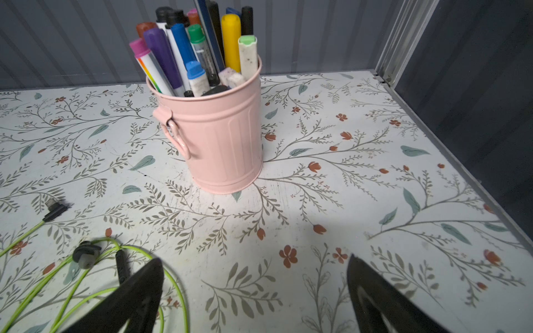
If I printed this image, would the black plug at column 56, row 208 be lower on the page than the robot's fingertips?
no
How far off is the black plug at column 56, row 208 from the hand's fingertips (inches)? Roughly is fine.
9 inches
